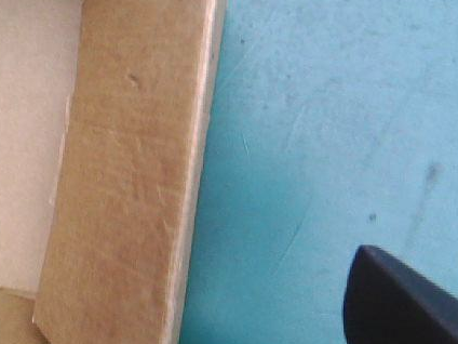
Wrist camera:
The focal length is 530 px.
How far laterally do the gripper fingers have to travel to be aligned with the smooth teal-green cover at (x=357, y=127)? [millimetres]
Approximately 104 mm right.
How far laterally do the gripper fingers have to travel to be aligned with the box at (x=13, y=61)? [millimetres]
Approximately 84 mm left.
How much more must the gripper move forward for its fingers to be level with the smooth teal-green cover? [millimetres]
162 mm.
vertical gripper-frame offset to the box? [millimetres]
Move 6 mm up.
What's the z-distance of the box from the camera? [millimetres]
309 mm or so.
